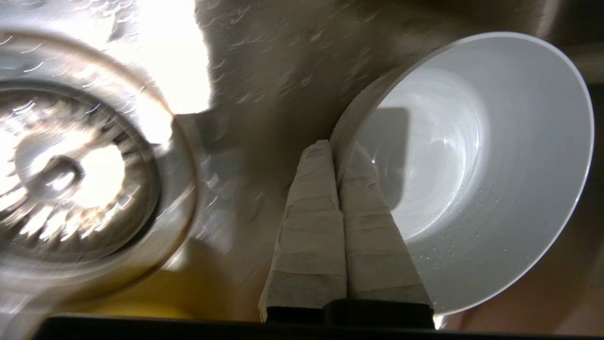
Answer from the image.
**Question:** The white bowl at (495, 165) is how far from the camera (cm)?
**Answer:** About 16.5 centimetres.

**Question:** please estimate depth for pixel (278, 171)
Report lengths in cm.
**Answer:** About 16.3 centimetres.

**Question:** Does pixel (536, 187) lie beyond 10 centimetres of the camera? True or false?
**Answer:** True.

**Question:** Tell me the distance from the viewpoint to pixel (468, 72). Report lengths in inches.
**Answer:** About 5.6 inches.

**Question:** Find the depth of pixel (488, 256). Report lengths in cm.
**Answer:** About 15.9 centimetres.

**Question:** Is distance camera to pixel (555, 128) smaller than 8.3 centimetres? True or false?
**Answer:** False.

